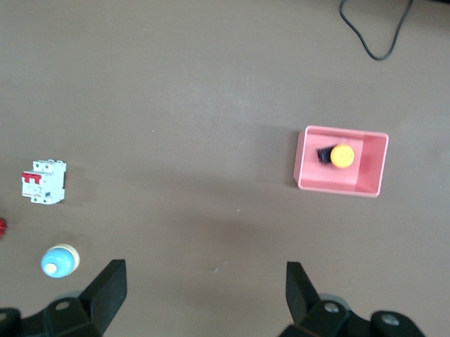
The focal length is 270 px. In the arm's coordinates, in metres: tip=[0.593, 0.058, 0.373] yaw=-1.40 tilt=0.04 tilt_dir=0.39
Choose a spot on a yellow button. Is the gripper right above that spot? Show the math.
Yellow button: pixel (342, 154)
Spot straight below the gripper: (221, 184)
Gap right in the image ≈ 0.205 m
Gap up in the image ≈ 0.058 m
Image right, in the arm's axes = (cos(yaw), sin(yaw)) = (cos(-1.40), sin(-1.40)) = (0.170, -0.985)
Image up, in the arm's axes = (-sin(yaw), cos(yaw)) = (0.985, 0.170)
Move = gap right * image right + gap up * image up = 0.205 * (0.170, -0.985) + 0.058 * (0.985, 0.170) = (0.092, -0.192) m
Target = tip + move = (0.593, 0.058) + (0.092, -0.192) = (0.685, -0.134) m
Distance to move = sqrt(0.092^2 + (-0.192)^2) = 0.213 m
Lined up (within 0.02 m)? 0.213 >= 0.02, so no
